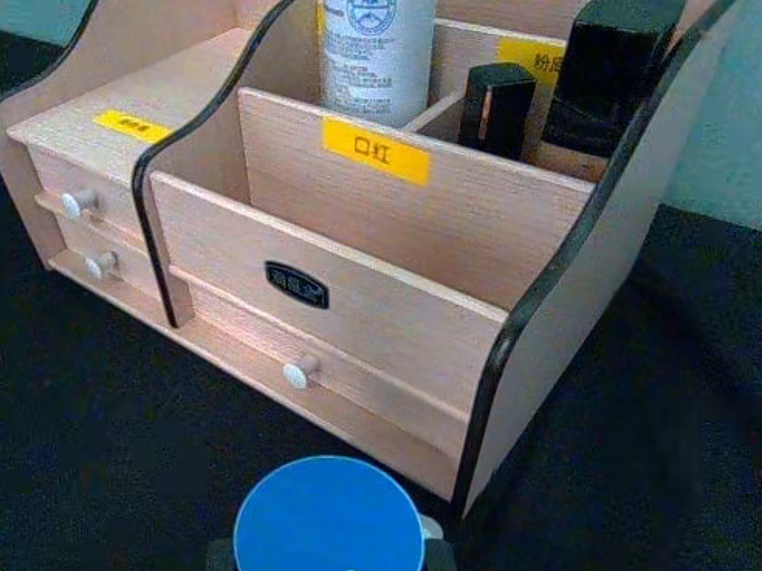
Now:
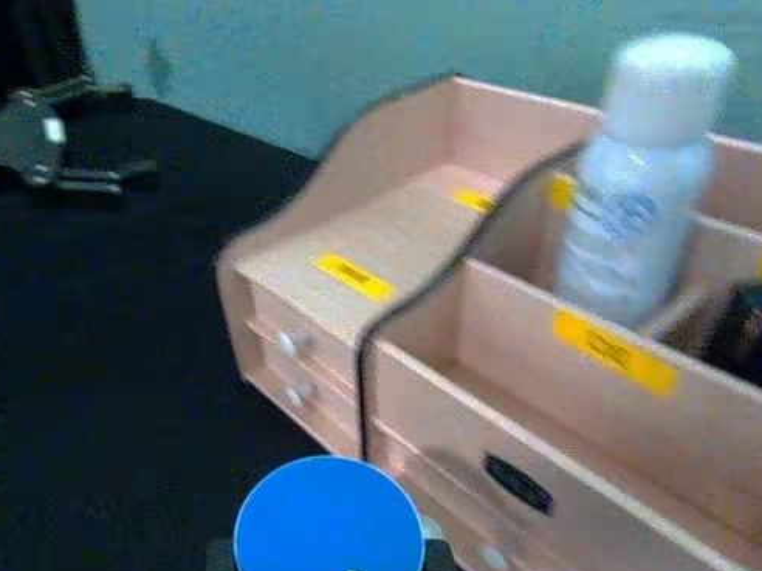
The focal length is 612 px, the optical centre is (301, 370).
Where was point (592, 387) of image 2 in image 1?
[366, 196]
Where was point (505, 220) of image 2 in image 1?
[276, 49]
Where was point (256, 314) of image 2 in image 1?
[44, 188]
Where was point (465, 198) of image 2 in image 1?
hidden
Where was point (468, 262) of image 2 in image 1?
[241, 90]
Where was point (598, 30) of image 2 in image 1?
out of view
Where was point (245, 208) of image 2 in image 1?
hidden
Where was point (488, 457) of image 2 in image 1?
[268, 264]
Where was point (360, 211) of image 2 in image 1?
[143, 72]
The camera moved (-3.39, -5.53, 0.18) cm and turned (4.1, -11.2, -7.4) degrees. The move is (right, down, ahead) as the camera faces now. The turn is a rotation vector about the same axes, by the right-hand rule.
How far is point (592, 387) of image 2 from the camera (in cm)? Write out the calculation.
Same point in image 1: (366, 196)
Lens distortion: small
Without the rotation = (366, 196) rotated by (-4.1, 11.2, 7.4) degrees = (509, 254)
Parallax in y = 254 − 387 = -133 px
Pixels from centre = 254 − 370 = -116 px
Depth = (focal length × move down − pixels from centre × move ahead) ÷ parallax = (612 × (-5.53) − (-116) × 0.18) ÷ (-133) = (-3384.36 − (-20.88)) ÷ (-133) = -3363.48 ÷ (-133) = 25.3 cm
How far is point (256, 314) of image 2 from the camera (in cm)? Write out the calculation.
Same point in image 1: (44, 188)
Lens distortion: small
Without the rotation = (44, 188) rotated by (-4.1, 11.2, 7.4) degrees = (199, 222)
Parallax in y = 222 − 314 = -92 px
Pixels from centre = 222 − 370 = -148 px
Depth = (focal length × move down − pixels from centre × move ahead) ÷ parallax = (612 × (-5.53) − (-148) × 0.18) ÷ (-92) = (-3384.36 − (-26.64)) ÷ (-92) = -3357.72 ÷ (-92) = 36.5 cm
